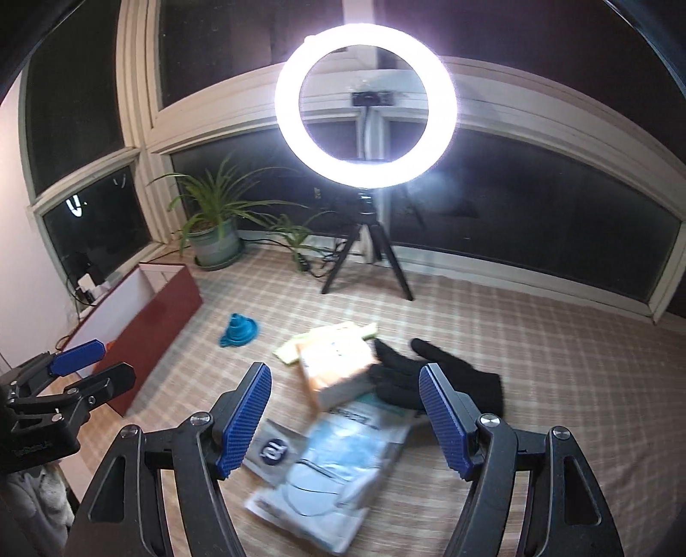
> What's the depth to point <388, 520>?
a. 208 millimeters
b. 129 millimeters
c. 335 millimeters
a. 208 millimeters
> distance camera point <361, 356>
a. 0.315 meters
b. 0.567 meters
a. 0.315 meters
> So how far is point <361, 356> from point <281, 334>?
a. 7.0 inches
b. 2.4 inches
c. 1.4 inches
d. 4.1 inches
a. 7.0 inches
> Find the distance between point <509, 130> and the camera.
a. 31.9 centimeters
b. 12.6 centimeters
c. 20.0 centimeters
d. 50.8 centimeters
a. 31.9 centimeters
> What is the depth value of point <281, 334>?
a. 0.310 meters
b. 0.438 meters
b. 0.438 meters
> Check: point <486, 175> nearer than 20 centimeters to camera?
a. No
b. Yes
a. No
